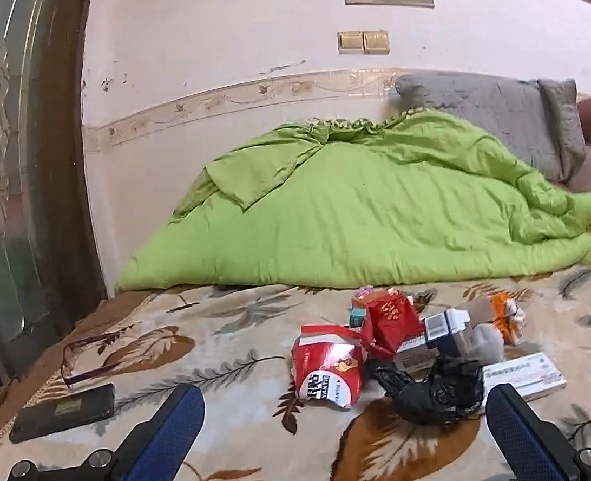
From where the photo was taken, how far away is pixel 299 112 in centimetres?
104.6

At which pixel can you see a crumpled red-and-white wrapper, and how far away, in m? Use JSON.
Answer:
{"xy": [328, 368], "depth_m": 0.313}

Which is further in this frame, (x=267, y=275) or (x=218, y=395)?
(x=267, y=275)

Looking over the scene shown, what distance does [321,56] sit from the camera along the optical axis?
3.314ft

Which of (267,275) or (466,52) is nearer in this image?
(267,275)

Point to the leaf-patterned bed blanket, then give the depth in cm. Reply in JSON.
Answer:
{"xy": [402, 476], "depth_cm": 19.0}

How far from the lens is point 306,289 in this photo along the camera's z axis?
65.2cm

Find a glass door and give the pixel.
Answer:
(2, 144)

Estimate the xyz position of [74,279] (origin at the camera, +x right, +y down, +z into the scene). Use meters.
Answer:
(-0.769, 0.098, 0.963)

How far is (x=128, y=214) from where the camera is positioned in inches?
45.47

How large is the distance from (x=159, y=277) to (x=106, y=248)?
599 millimetres

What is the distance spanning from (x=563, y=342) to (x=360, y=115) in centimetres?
91.0

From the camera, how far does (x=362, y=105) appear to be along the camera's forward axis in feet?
3.37

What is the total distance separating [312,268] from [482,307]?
394 millimetres

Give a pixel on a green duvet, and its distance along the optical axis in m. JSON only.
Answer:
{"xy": [363, 205], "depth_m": 0.743}

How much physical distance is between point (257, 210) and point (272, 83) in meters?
0.55

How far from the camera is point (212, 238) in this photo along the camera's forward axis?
2.367 feet

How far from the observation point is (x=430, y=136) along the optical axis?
856 mm

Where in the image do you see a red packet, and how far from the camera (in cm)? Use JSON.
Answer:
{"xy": [392, 320], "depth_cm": 31.6}

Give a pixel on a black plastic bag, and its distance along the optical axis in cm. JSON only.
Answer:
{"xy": [429, 389], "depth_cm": 23.1}

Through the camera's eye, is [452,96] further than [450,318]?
Yes

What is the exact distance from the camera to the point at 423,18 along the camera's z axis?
953mm

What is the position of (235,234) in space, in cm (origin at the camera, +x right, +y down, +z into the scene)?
(-13.1, -1.4, 71.6)
